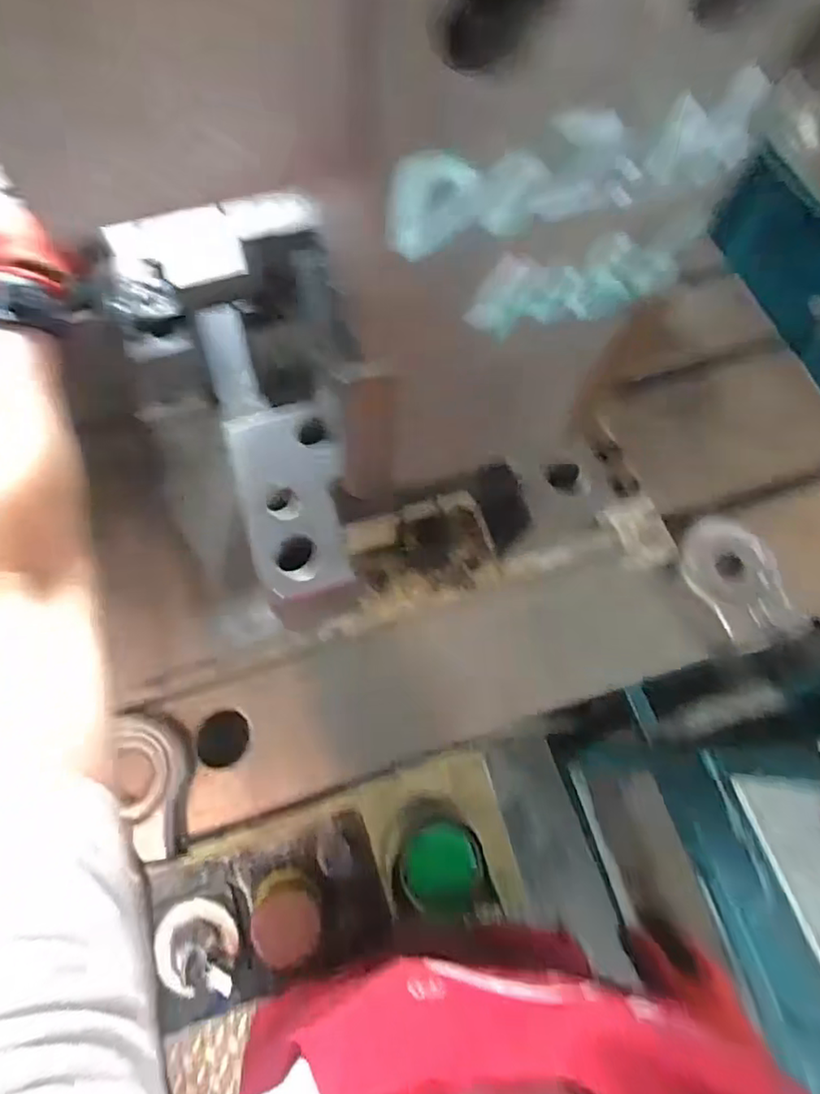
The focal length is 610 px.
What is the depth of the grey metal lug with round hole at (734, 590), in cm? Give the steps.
Endpoints: (695, 521), (789, 636)
Physical size ≈ 14.7 cm
Size in the image = √((789 - 695)² + (636 - 521)²) = 149 px
Distance = focal length × physical size / size in the image = 610 × 14.7 / 149 = 60.2 cm
